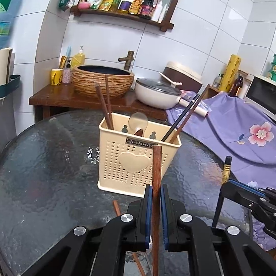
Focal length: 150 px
distance from the microwave seen at <274, 96> to the white lidded pan seen at <157, 91>?
Options: 46.1 centimetres | 76.9 centimetres
Answer:
76.9 centimetres
Quick check: width of the pale spoon seen at <138, 121>?
Options: 7.1 centimetres | 1.7 centimetres | 3.5 centimetres | 0.8 centimetres
Answer:
3.5 centimetres
Given the brown wooden chopstick seen at <156, 171> and the microwave seen at <274, 96>, return the one farther from the camera.
Options: the brown wooden chopstick | the microwave
Answer:
the microwave
In this image, which is closer: the cream perforated utensil holder seen at <132, 161> or the white lidded pan seen at <157, 91>?
Options: the cream perforated utensil holder | the white lidded pan
Answer:
the cream perforated utensil holder
